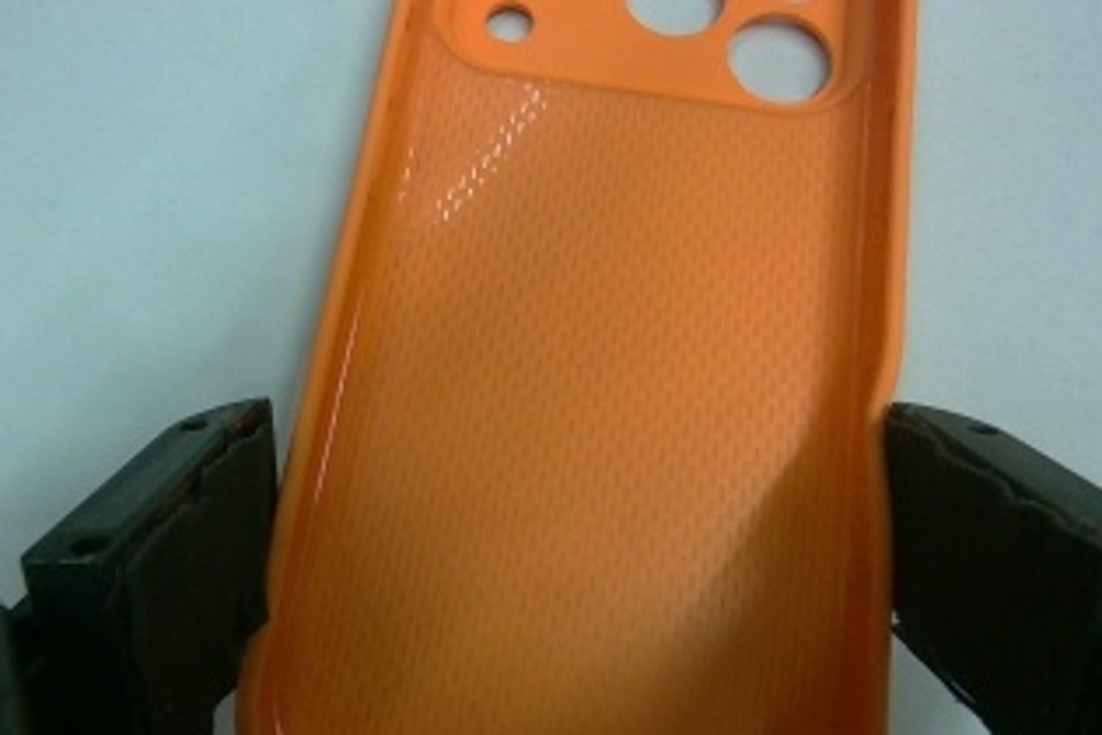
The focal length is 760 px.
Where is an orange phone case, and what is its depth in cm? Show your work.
Pixel: (571, 645)
Opposite edges: (301, 403), (878, 428)
Span in the image = sqrt((878 - 301)**2 + (428 - 403)**2) = 578 px
True span ~ 6.8 cm
Depth = focal length * true span / span in the image = 760 * 6.8 / 578 = 8.9 cm
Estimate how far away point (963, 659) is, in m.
0.075
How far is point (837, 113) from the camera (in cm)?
11.8
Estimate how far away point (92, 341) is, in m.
0.110
